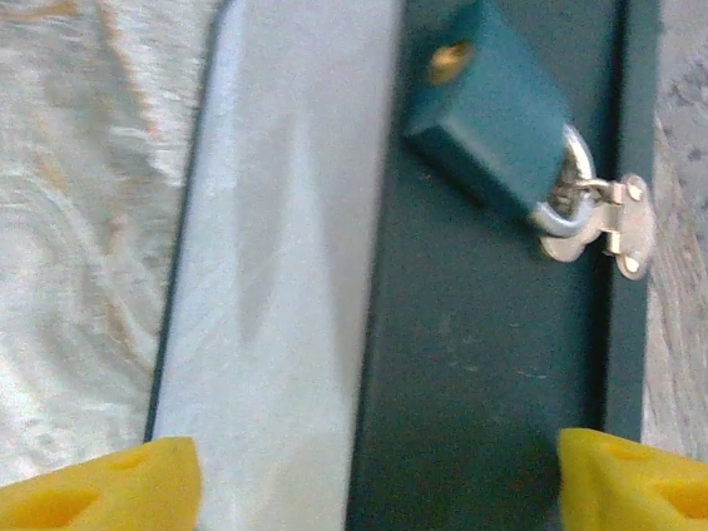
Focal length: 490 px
Q: Work out how far point x=555, y=373 is from the camera's viewpoint.
A: 10 centimeters
Q: distance from point x=555, y=373 to point x=41, y=104?
A: 17 centimeters
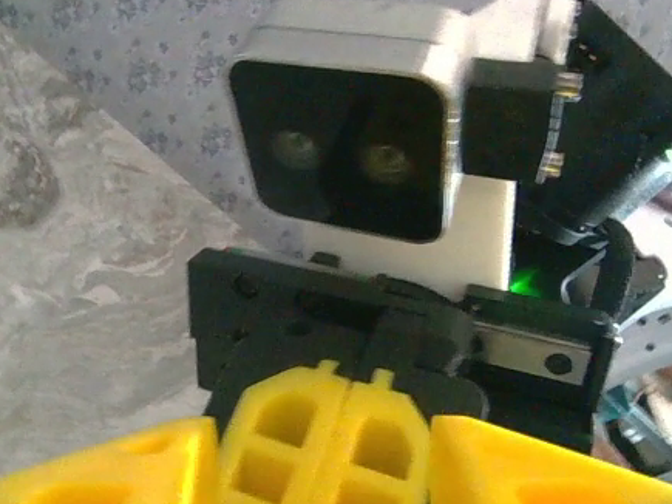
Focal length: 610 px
Q: Work out how far point x=386, y=116 is from the camera's viewpoint.
A: 10 centimeters
Q: distance from point x=490, y=368 to point x=379, y=461?
A: 4 centimeters
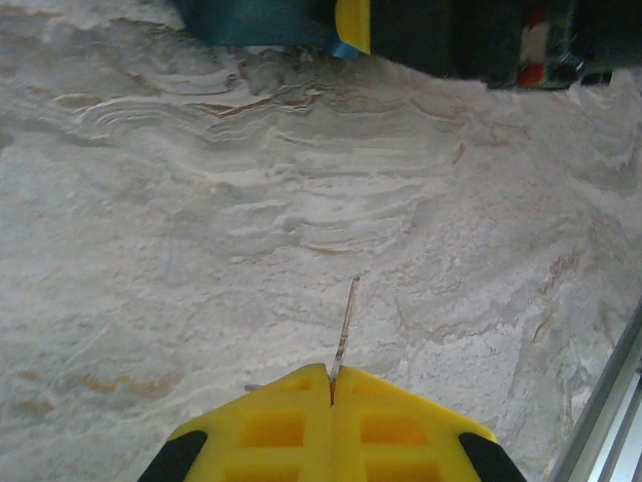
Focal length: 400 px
Q: Work out how far point x=603, y=22 is from the camera's viewpoint.
A: 11 centimeters
Q: distance from point x=337, y=416 to point x=215, y=285?
A: 10 centimeters
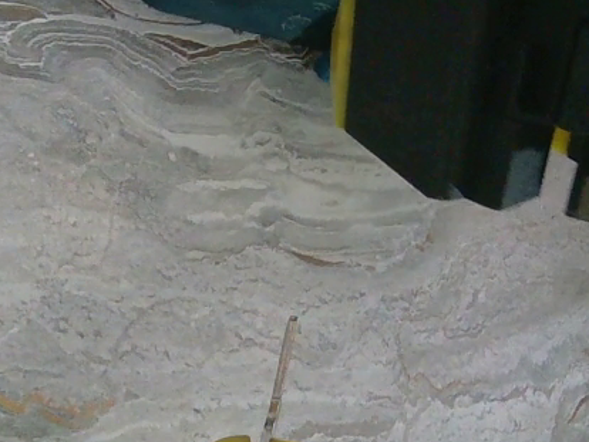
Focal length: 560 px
Q: Work out how far point x=197, y=429 is from the camera's viewpoint.
A: 15 centimeters
Q: distance from point x=197, y=429 to point x=527, y=415?
A: 16 centimeters
